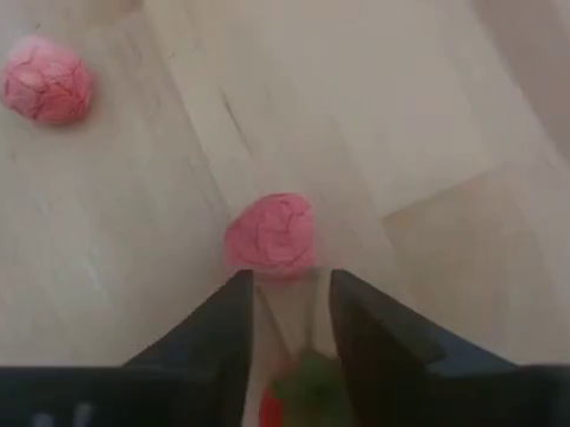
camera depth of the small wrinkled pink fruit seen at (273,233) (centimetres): 11
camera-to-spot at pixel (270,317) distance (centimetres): 13
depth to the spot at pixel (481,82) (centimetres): 14
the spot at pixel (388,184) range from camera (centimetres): 14
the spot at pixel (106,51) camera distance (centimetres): 14
